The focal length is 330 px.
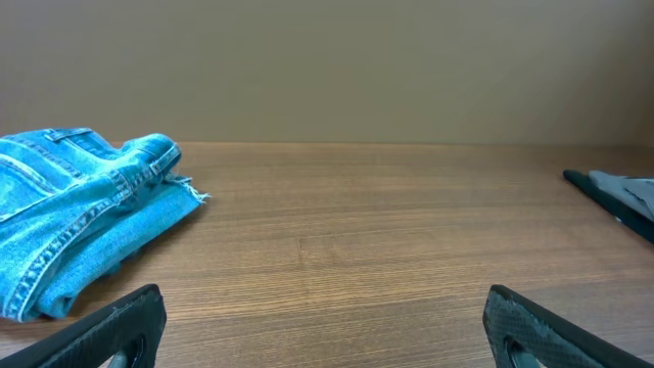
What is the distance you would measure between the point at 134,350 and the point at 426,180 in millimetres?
511

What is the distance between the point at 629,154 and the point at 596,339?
94.5cm

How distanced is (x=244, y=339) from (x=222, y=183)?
256 millimetres

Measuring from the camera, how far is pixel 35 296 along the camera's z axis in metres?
0.243

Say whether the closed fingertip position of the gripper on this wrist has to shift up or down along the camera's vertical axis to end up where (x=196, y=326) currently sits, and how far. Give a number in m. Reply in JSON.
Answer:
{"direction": "down", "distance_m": 0.085}

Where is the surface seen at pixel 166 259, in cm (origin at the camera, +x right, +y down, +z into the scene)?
(-16.5, 7.6, 33.8)

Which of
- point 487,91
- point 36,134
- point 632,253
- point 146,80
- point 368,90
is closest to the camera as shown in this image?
point 36,134

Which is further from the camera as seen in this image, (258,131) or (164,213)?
(258,131)

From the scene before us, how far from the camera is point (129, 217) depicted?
1.111 ft

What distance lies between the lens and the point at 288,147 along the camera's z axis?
60.4 cm

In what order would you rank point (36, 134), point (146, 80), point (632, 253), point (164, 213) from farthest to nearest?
point (146, 80)
point (632, 253)
point (36, 134)
point (164, 213)

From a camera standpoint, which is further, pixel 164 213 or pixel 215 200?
pixel 215 200

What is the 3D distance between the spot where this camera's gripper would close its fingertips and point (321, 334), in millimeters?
208

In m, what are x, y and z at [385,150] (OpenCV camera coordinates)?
(0.111, -0.064, 0.632)

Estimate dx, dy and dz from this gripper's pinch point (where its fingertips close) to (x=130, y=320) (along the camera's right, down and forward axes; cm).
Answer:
(-4.6, -0.1, -1.7)

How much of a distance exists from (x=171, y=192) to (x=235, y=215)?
8.0cm

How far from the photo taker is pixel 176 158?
39.9 centimetres

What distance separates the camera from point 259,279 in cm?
32.7

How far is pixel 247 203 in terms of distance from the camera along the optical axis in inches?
17.22

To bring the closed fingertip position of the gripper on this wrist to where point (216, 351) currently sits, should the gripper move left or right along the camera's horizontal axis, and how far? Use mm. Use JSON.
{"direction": "left", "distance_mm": 87}

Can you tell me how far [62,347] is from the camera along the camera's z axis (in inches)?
2.39

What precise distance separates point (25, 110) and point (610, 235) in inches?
35.17

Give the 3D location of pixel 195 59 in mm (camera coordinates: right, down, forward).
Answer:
(-208, -197, 520)

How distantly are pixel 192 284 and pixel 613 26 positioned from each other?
830 mm

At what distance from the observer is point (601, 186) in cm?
55.6

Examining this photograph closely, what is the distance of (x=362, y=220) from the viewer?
43.0cm
